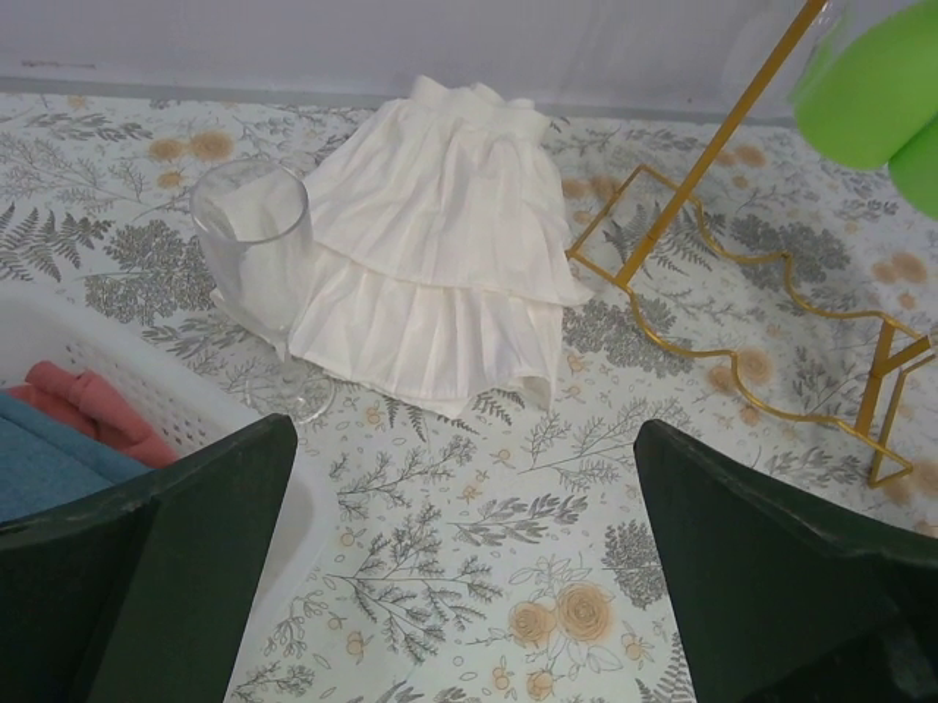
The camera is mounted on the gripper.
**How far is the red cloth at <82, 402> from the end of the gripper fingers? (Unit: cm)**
29.4 centimetres

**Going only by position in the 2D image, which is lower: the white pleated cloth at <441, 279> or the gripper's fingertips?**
the gripper's fingertips

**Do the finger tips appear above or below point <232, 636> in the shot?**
above

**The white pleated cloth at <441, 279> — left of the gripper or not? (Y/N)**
Y

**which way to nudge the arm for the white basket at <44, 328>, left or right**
left

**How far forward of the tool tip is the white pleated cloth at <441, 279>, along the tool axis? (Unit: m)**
0.266 metres

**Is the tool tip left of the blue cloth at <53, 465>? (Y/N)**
N

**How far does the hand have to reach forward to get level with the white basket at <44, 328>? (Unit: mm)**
151 millimetres

